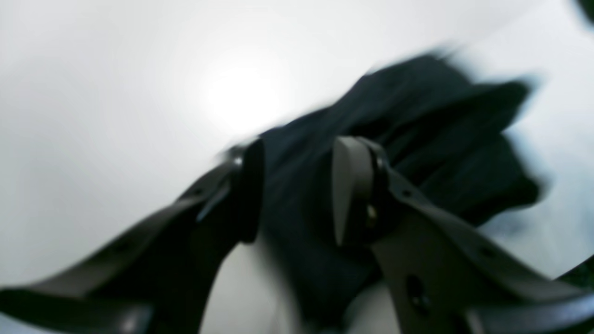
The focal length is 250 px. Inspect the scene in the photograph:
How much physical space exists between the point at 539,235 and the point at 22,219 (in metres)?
0.46

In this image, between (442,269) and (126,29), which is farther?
(126,29)

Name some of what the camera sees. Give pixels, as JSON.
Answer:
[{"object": "t-shirt", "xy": [417, 152]}]

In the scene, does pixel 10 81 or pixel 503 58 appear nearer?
pixel 10 81

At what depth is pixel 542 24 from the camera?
346 mm

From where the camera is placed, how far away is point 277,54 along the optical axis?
275mm

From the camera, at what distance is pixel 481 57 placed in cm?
31.4

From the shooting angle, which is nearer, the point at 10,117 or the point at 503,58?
the point at 10,117

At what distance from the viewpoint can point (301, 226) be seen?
0.21 m

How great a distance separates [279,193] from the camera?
0.702ft

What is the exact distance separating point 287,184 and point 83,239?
16.7 centimetres

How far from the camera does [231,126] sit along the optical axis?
0.790 feet

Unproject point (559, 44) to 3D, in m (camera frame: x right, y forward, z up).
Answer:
(0.352, 0.336, 0.172)

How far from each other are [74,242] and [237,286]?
0.13 metres

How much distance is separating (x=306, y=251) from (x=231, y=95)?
6.52 inches

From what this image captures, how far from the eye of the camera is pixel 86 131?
22.4 centimetres

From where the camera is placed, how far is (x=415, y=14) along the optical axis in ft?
1.06

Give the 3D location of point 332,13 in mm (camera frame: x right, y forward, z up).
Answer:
(37, 305, 189)
